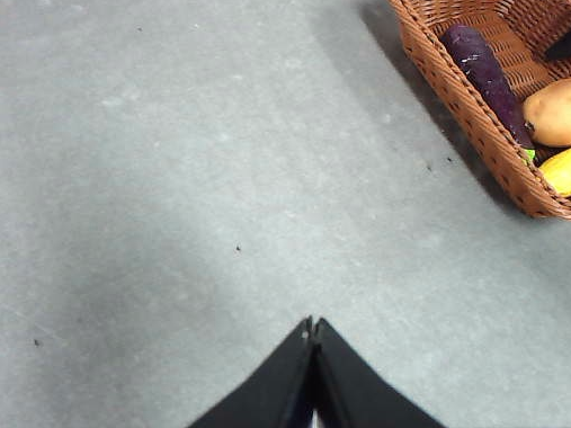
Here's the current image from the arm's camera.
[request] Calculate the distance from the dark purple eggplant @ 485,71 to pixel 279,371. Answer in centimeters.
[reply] Straight line: 42.9 cm.
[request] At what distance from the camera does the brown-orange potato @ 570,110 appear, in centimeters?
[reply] I'd say 42.2 cm.
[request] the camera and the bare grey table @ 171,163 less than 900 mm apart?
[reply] yes
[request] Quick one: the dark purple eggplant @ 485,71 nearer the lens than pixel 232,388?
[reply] no
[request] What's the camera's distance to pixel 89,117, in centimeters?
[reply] It's 43.3 cm away.
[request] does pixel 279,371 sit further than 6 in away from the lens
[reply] no
